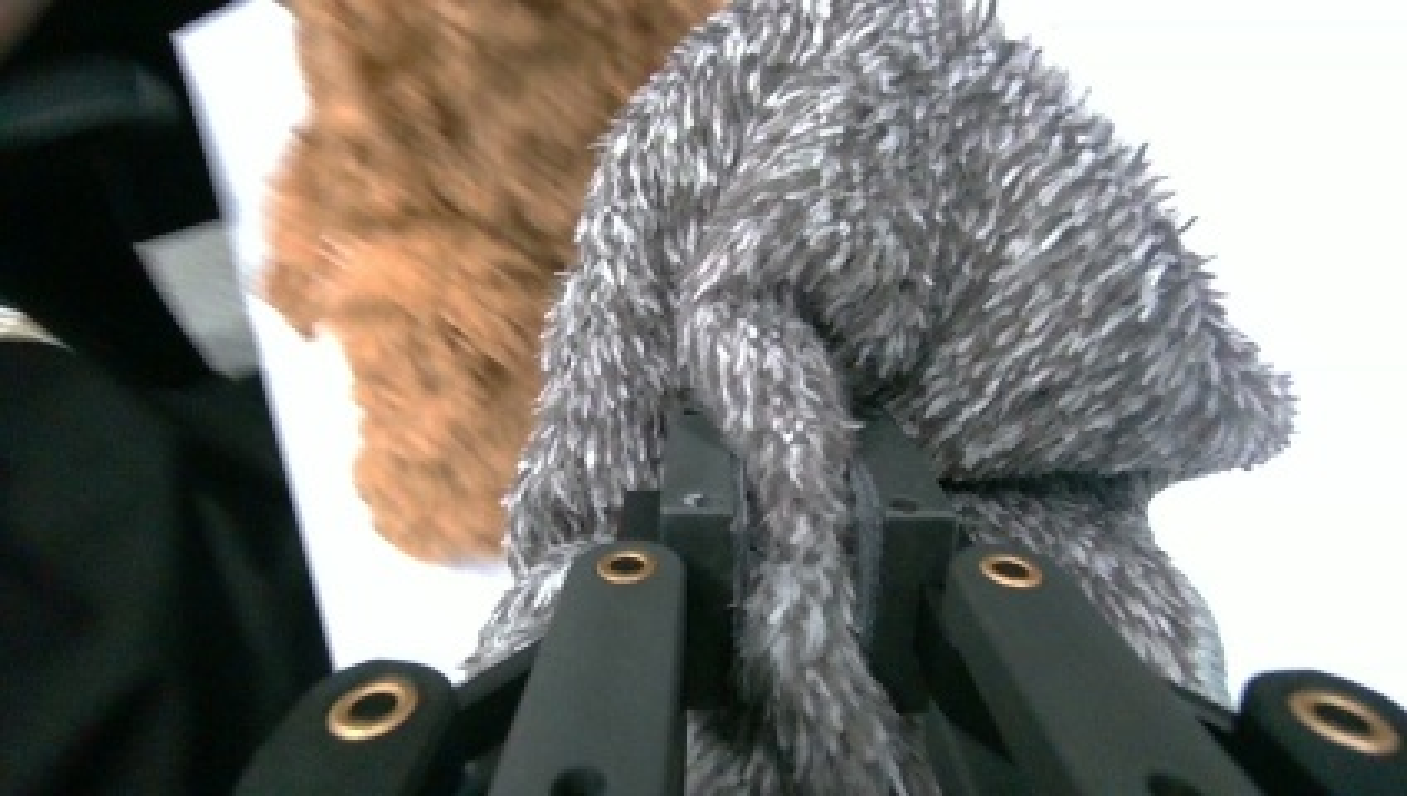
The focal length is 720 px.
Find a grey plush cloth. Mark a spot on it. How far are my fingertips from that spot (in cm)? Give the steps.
Where the fingertips would meet: at (759, 453), depth: about 11.2 cm
Grey plush cloth: at (877, 233), depth: about 8.6 cm
Ahead = object depth - fingertip depth = 8.6 - 11.2 = -2.6 cm
Right of the fingertips: about 1.2 cm
Down from the fingertips: about -2.8 cm
Distance = sqrt(ahead^2 + right^2 + down^2) = sqrt((-2.6)^2 + 1.2^2 + (-2.8)^2) = 4.0 cm
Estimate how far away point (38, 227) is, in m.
0.427
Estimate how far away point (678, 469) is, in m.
0.081
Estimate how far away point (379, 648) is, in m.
0.214
